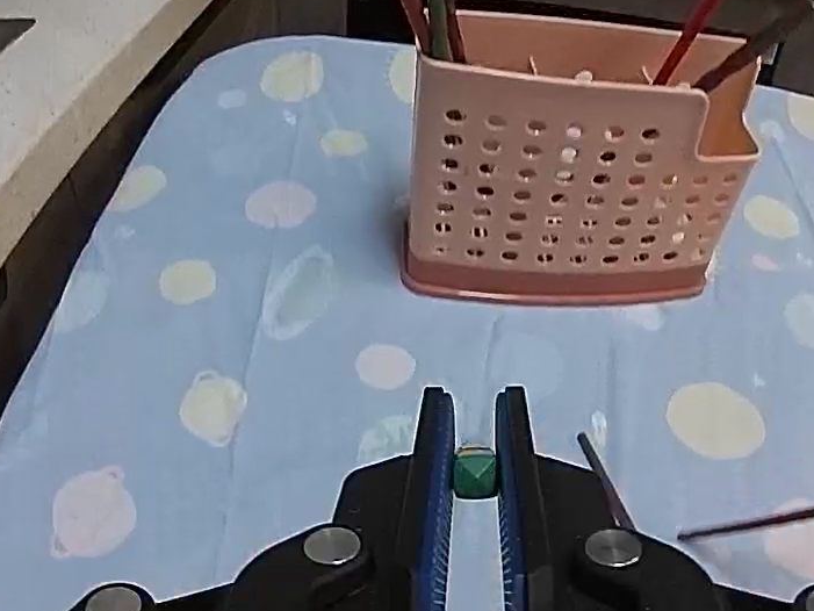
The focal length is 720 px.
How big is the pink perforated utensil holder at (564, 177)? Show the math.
Real size ≈ 15.7 cm
Edges: (573, 303), (594, 22)
Apparent size = √((594 − 573)² + (303 − 22)²) = 282 px
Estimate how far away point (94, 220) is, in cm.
46.0
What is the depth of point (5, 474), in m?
0.27
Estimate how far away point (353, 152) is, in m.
0.49
